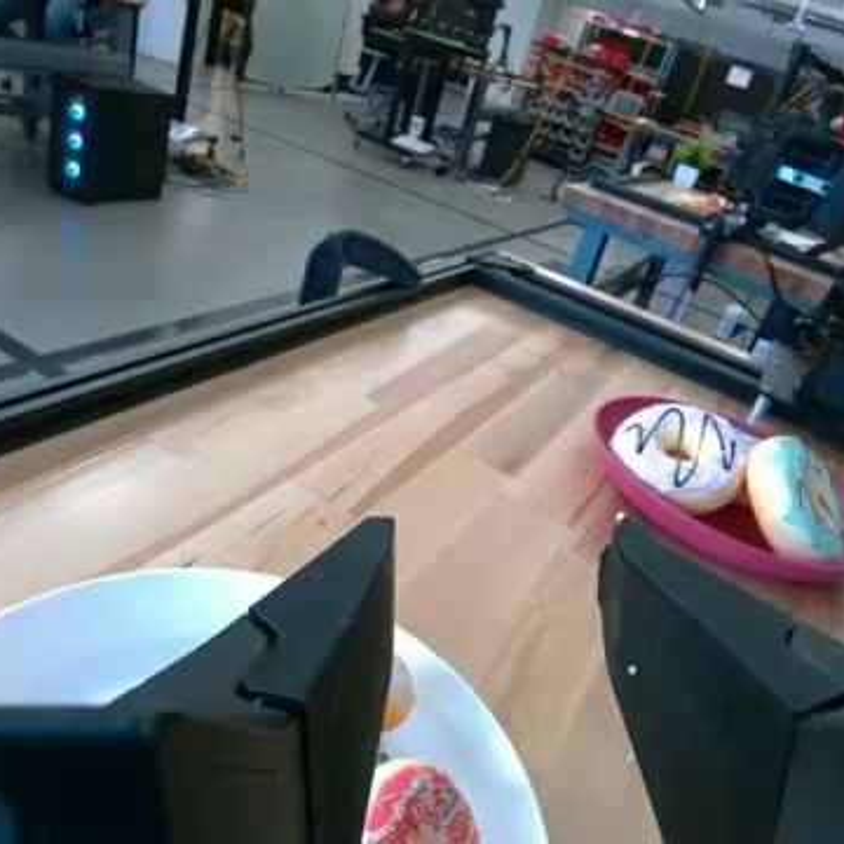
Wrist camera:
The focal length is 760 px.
How deep is the yellow-white donut @ (x=683, y=448) relative to the fingertips, in the gripper's pointing direction, in centimeters? Number only. 34.4
How deep is the pink donut @ (x=418, y=807) relative to the fingertips, in the gripper's pointing direction, in centimeters? Number only. 6.8
How deep is the white plate @ (x=73, y=645) relative to the fingertips, in the gripper's pointing direction, in centimeters? Number only. 12.2
How deep is the yellow-iced donut @ (x=793, y=491) relative to the fingertips, in the gripper's pointing direction, in centimeters? Number only. 30.8
left shift needed to align gripper with the pink donut @ (x=418, y=807)? Return a boolean. True
L/R offset to the yellow-white donut @ (x=683, y=448) from the tips, in centimeters? Number only. Count right as positive. 13.9
